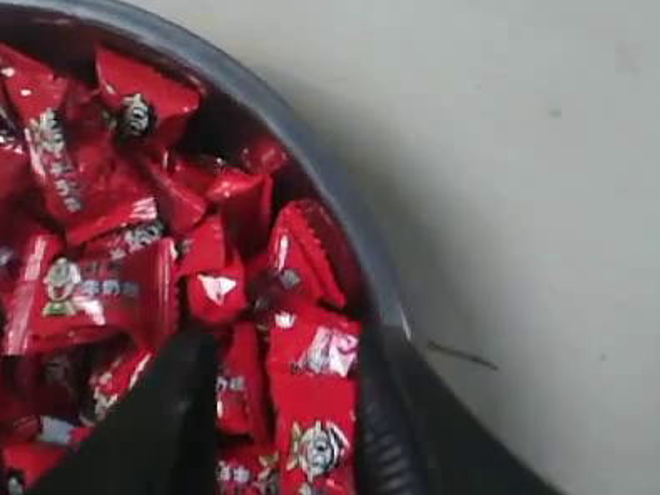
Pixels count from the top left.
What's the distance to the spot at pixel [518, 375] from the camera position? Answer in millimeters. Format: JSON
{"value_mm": 232}
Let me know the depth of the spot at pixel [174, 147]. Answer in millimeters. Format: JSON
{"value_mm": 223}
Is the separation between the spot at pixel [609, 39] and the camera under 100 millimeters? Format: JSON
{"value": false}
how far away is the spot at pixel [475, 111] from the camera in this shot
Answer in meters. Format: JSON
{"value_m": 0.241}
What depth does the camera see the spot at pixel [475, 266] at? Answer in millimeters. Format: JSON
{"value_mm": 236}
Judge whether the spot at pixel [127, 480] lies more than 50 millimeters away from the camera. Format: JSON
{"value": true}
